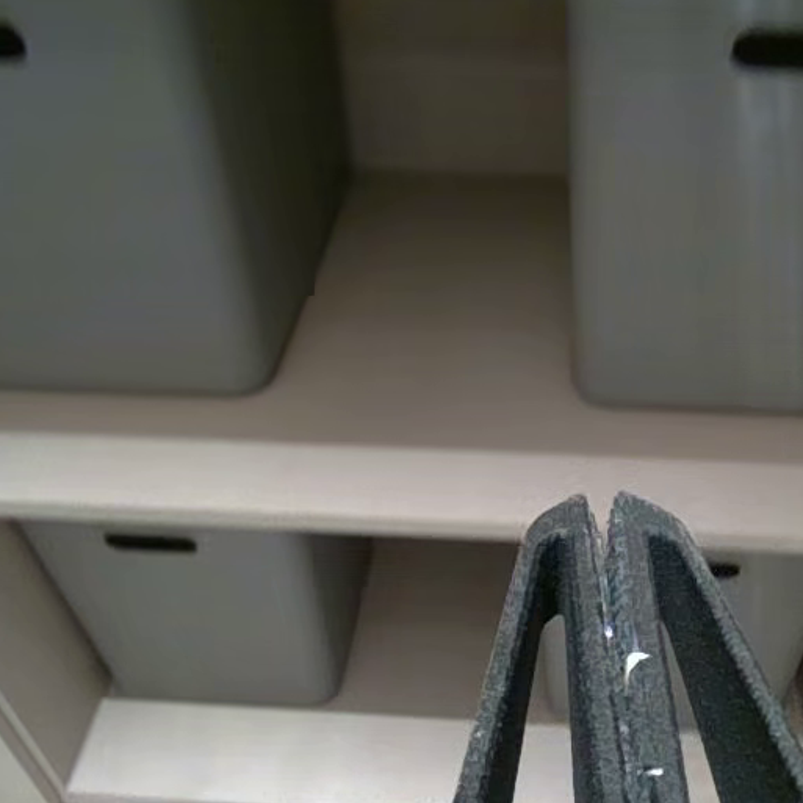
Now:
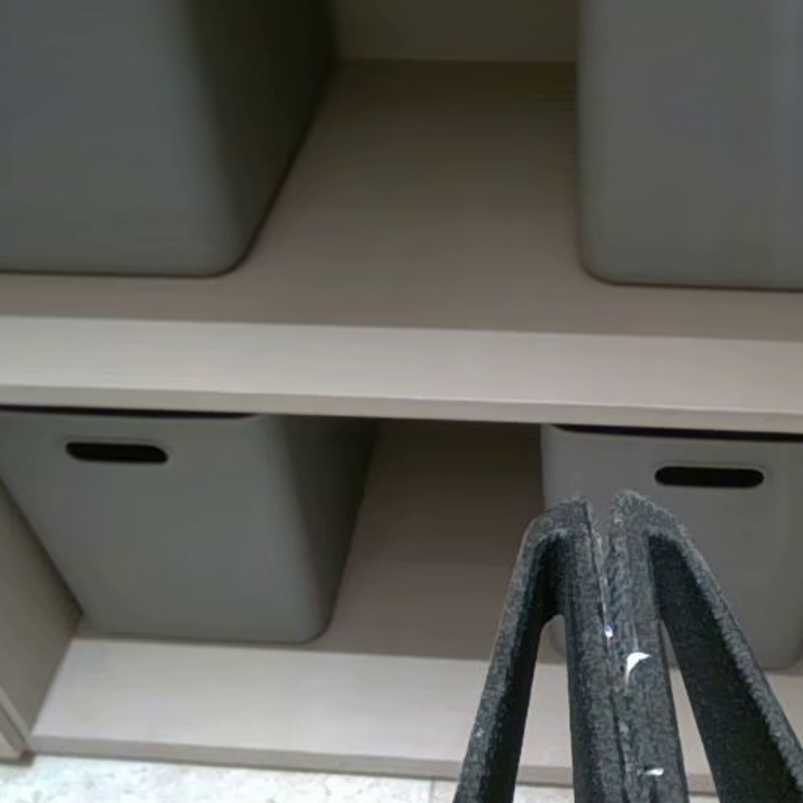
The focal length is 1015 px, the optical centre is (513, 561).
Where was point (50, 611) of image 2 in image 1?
[84, 678]
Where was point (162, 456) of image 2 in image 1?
[192, 546]
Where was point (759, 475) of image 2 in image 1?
[737, 569]
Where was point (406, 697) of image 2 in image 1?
[410, 756]
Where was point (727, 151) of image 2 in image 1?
[701, 303]
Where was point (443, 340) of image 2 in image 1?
[450, 460]
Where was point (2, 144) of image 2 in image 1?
[58, 291]
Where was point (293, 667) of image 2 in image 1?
[307, 725]
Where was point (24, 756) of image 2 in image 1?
out of view
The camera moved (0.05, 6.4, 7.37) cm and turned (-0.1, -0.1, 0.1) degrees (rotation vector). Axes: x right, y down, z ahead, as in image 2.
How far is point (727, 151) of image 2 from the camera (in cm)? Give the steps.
Same point in image 1: (701, 303)
Lens distortion: small
With the camera's turn undone = (701, 303) rotated by (0.1, 0.1, -0.1) degrees = (702, 301)
Shift in y = 301 - 151 = 150 px
Pixels from centre = 301 - 561 = -260 px
Depth = (focal length · move down - pixels from centre · move ahead) / shift = (1015 · 6.4 - (-260) · 7.37) / 150 = (6496 - (-1916.2)) / 150 = 8412.2 / 150 = 56.1 cm
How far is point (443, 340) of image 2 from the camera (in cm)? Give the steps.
Same point in image 1: (450, 460)
Lens distortion: small
With the camera's turn undone = (450, 460) rotated by (0.1, 0.1, -0.1) degrees = (452, 458)
Shift in y = 458 - 340 = 118 px
Pixels from centre = 458 - 561 = -103 px
Depth = (focal length · move down - pixels from centre · move ahead) / shift = (1015 · 6.4 - (-103) · 7.37) / 118 = (6496 - (-759.11)) / 118 = 7255.11 / 118 = 61.5 cm
